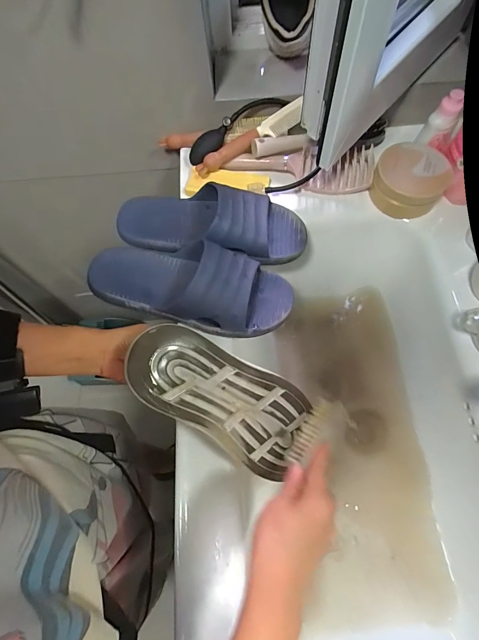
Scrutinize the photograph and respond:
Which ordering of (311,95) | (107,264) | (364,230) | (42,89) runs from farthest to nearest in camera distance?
1. (42,89)
2. (364,230)
3. (107,264)
4. (311,95)

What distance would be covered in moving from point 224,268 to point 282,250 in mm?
112

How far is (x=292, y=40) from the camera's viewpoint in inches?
19.20

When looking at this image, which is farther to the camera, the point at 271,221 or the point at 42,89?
the point at 42,89

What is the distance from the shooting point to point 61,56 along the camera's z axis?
1.836ft

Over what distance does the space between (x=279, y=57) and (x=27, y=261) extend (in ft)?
2.76

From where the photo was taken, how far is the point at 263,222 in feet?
1.62

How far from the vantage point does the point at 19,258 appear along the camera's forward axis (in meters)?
0.97

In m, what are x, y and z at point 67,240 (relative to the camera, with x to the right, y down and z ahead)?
(-0.483, -0.222, 0.955)

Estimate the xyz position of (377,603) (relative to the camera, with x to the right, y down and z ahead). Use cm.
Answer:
(17.7, 36.2, 43.3)

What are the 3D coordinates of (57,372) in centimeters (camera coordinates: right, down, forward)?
(-20.0, 5.7, 37.2)

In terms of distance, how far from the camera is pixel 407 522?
0.47m

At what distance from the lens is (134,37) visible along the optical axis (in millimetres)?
528

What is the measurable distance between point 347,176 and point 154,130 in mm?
433

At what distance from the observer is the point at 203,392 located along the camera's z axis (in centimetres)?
35.0

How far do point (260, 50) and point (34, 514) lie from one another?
0.72m

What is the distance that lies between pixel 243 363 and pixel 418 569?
14.26 inches

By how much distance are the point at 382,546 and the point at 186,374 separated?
0.38 metres

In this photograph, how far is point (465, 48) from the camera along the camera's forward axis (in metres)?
0.57

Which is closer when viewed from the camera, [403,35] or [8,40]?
[403,35]

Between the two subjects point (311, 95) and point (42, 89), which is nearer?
point (311, 95)

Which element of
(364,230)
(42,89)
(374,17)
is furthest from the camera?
(42,89)

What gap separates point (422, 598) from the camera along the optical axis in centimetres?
42.1
